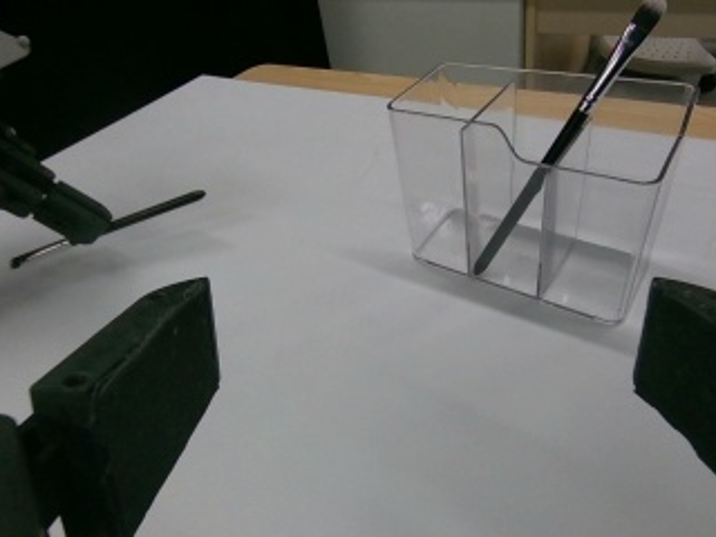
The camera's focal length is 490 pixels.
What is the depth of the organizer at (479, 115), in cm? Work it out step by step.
Physical span ~ 12.8 cm
Opposite edges: (392, 129), (661, 208)
Span in the image = sqrt((661 - 392)**2 + (208 - 129)**2) = 280 px
Distance = focal length * physical span / span in the image = 490 * 12.8 / 280 = 22.4 cm
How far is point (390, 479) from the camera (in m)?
0.20
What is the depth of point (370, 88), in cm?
56.5
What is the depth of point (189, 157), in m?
0.47
